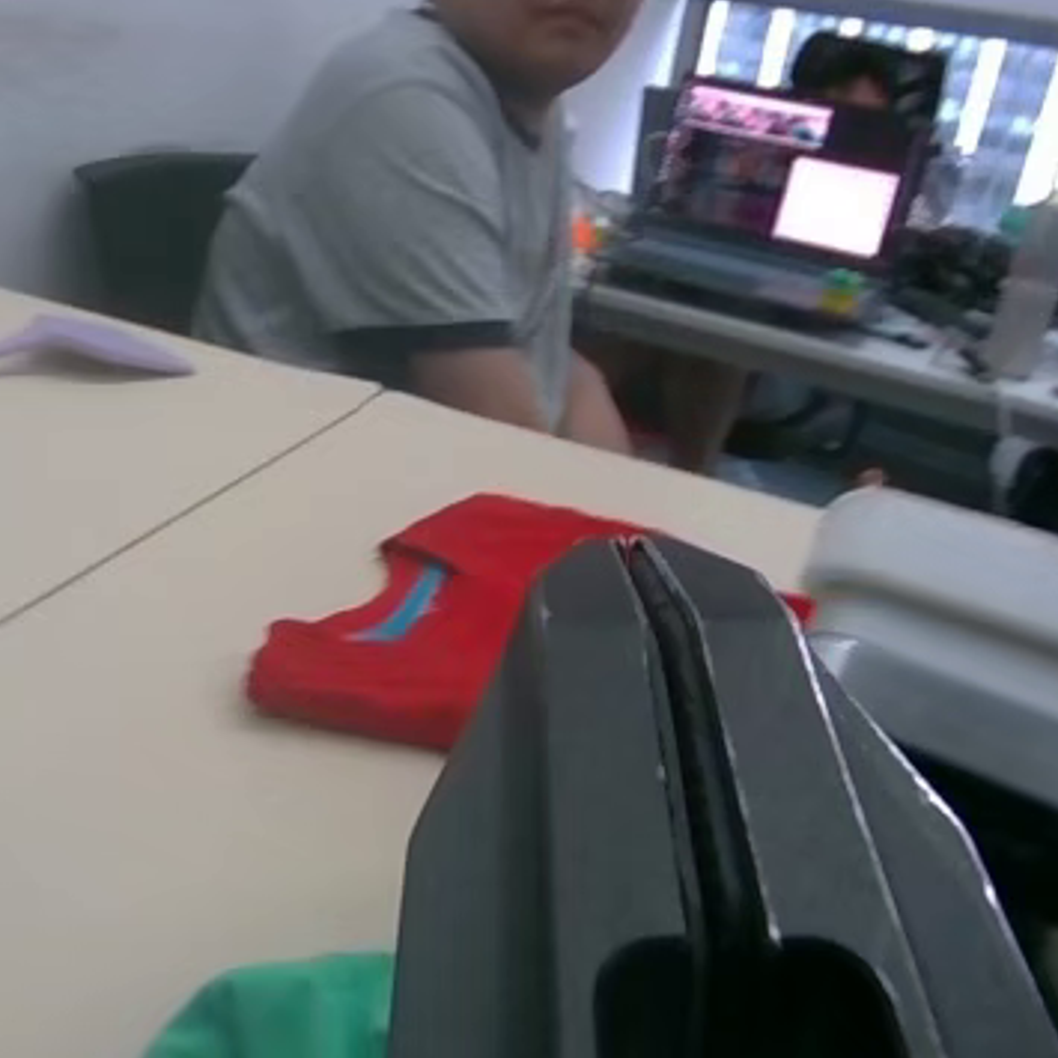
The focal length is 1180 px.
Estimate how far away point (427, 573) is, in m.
0.510
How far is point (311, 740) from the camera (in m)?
0.395
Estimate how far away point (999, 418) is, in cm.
112.2
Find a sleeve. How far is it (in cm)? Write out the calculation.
Location: (403, 204)
Opposite edges: (386, 90), (426, 349)
Size in pixels = √((426 − 386)² + (349 − 90)²) = 262 px
Real size ≈ 21.3 cm
Depth = focal length × real size / size in pixels = 1180 × 21.3 / 262 = 95.9 cm
